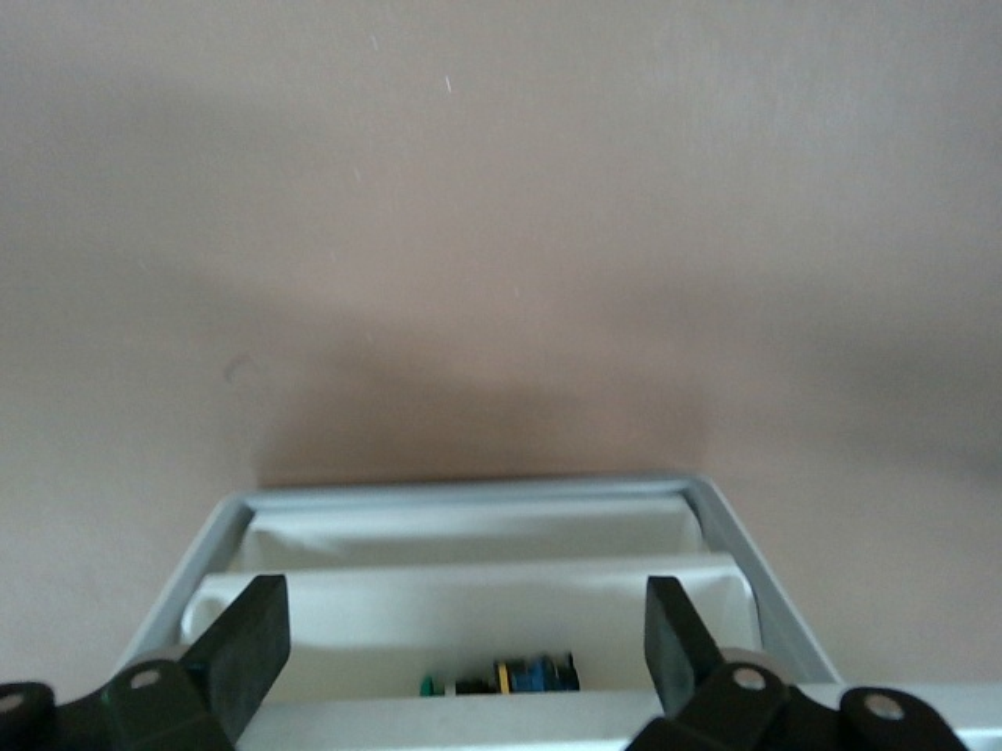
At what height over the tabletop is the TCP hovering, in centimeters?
The tool tip's height over the tabletop is 18.0 cm.
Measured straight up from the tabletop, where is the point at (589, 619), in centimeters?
Relative to the tabletop, the height of the point at (589, 619) is 8.8 cm.
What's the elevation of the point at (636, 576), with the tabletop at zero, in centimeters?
Measured up from the tabletop, the point at (636, 576) is at 9.0 cm.
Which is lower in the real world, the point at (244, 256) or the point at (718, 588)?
Of the point at (244, 256) and the point at (718, 588), the point at (244, 256) is lower.
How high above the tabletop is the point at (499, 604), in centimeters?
Relative to the tabletop, the height of the point at (499, 604) is 8.9 cm.
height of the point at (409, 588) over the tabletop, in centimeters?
Relative to the tabletop, the height of the point at (409, 588) is 9.0 cm.
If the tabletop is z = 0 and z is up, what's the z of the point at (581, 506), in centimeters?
Relative to the tabletop, the height of the point at (581, 506) is 1.9 cm.
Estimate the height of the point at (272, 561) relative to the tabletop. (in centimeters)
Relative to the tabletop, the height of the point at (272, 561) is 3.4 cm.
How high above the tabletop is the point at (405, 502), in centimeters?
Measured up from the tabletop, the point at (405, 502) is at 1.5 cm.
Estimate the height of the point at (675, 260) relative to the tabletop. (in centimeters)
Relative to the tabletop, the height of the point at (675, 260) is 0.0 cm.
